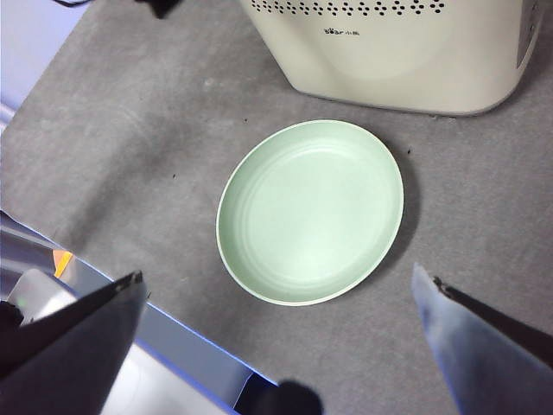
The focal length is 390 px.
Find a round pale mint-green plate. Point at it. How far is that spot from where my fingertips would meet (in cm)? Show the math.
Where the fingertips would meet: pixel (283, 281), depth ≈ 13.4 cm
Round pale mint-green plate: pixel (312, 203), depth ≈ 40.4 cm
Forward = object depth - fingertip depth = 40.4 - 13.4 = 27.0 cm
Right of the fingertips ≈ 3.0 cm
Down from the fingertips ≈ -2.9 cm
Straight-line distance = √(forward² + right² + down²) = √(27.0² + 3.0² + (-2.9)²) = 27.3 cm
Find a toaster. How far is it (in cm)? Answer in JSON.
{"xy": [436, 56], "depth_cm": 30.4}
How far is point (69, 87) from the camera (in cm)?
71.3
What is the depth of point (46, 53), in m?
1.25
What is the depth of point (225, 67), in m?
0.55
